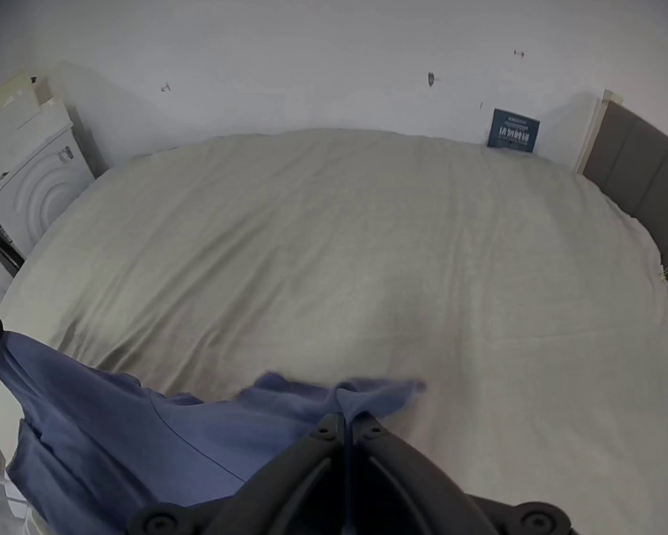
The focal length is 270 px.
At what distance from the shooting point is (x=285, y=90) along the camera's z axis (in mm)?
796

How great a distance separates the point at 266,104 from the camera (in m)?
0.837

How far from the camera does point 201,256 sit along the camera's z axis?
41.4 centimetres

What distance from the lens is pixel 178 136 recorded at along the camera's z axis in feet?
3.129

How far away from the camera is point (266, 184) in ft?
1.831

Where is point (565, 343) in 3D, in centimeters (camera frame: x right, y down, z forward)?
(30.6, 8.9, 25.5)

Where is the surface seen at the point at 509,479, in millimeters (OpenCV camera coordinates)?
(177, 207, 170)

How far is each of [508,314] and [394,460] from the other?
1.033 feet

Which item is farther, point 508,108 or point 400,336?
point 508,108

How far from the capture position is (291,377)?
0.271m

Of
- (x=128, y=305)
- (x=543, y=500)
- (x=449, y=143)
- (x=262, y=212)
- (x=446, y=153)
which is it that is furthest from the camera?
(x=449, y=143)

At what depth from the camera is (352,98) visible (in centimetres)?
78.5

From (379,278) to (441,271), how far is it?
0.293 feet

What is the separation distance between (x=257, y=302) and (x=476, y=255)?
322 millimetres

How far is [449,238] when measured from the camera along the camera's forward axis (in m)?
0.397

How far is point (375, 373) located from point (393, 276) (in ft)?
0.448

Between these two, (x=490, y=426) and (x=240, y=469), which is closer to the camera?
(x=240, y=469)

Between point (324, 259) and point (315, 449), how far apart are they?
319 millimetres

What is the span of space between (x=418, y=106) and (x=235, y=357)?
2.895ft

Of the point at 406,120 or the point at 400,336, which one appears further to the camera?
the point at 406,120

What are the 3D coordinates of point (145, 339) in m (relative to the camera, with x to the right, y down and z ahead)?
(-0.272, 0.092, 0.314)

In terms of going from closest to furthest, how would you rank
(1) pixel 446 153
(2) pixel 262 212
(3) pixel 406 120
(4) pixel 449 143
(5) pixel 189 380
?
(5) pixel 189 380, (2) pixel 262 212, (1) pixel 446 153, (4) pixel 449 143, (3) pixel 406 120

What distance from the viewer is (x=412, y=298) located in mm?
326
